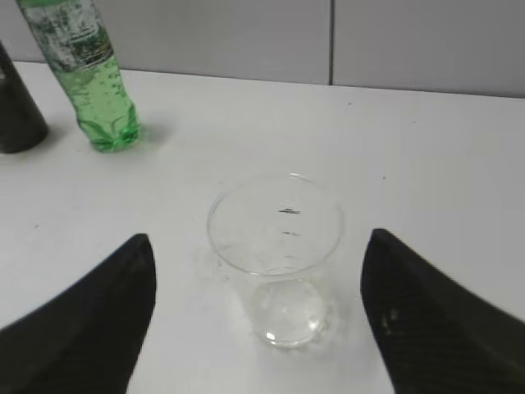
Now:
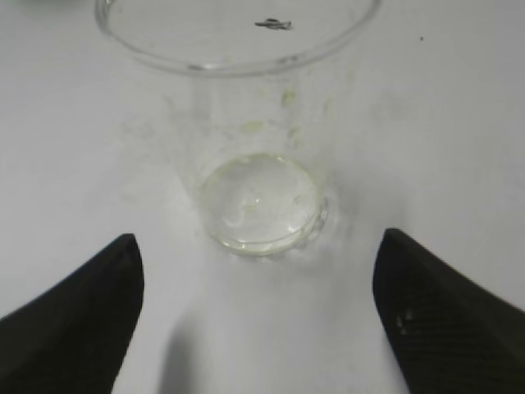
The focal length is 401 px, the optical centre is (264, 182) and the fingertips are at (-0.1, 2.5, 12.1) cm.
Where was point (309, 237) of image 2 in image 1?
[321, 334]
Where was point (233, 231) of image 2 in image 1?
[272, 332]
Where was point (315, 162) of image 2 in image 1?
[322, 280]
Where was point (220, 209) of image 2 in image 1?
[263, 317]
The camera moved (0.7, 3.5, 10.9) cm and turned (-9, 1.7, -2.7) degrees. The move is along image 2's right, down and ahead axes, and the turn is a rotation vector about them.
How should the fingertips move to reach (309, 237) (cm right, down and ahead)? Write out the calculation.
In image 1: (321, 334)
Lens distortion: small
With the camera's turn undone = (321, 334) rotated by (9, -1.7, 2.7) degrees = (301, 267)
Shift in y = 267 - 237 = 30 px
Pixels from centre = 267 - 182 = 85 px
Depth = (focal length * move down - pixels from centre * move ahead) / shift = (401 * 3.5 - 85 * 10.9) / 30 = (1403.5 - 926.5) / 30 = 477 / 30 = 15.9 cm
Right of the camera = (x - centre x) * depth / focal length = (309 - 264) * 15.9 / 401 = 1.8 cm
Down from the camera = (y - centre y) * depth / focal length = (237 - 182) * 15.9 / 401 = 2.2 cm
From the fingertips = (right, down, depth) - fingertips = (1.8, 2.2, 15.9) - (-0.1, 2.5, 12.1) = (1.9, -0.3, 3.8) cm
Between the fingers? no
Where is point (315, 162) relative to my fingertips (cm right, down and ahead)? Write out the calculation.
In image 1: (322, 280)
Lens distortion: small
With the camera's turn undone = (322, 280) rotated by (9, -1.7, 2.7) degrees = (305, 217)
Shift in y = 217 - 162 = 55 px
Pixels from centre = 217 - 182 = 35 px
Depth = (focal length * move down - pixels from centre * move ahead) / shift = (401 * 3.5 - 35 * 10.9) / 55 = (1403.5 - 381.5) / 55 = 1022 / 55 = 18.6 cm
Right of the camera = (x - centre x) * depth / focal length = (315 - 264) * 18.6 / 401 = 2.4 cm
Down from the camera = (y - centre y) * depth / focal length = (162 - 182) * 18.6 / 401 = -0.9 cm
From the fingertips = (right, down, depth) - fingertips = (2.4, -0.9, 18.6) - (-0.1, 2.5, 12.1) = (2.5, -3.4, 6.5) cm
Between the fingers? no
